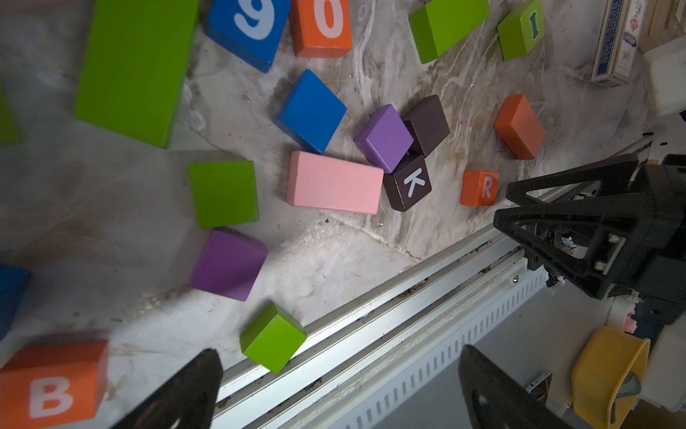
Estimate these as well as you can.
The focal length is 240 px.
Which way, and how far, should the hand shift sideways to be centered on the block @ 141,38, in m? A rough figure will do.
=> left by 0.08m
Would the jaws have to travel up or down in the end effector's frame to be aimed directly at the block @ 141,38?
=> up
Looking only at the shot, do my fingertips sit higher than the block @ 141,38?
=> no
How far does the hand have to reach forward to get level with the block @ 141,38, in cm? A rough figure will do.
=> 5cm
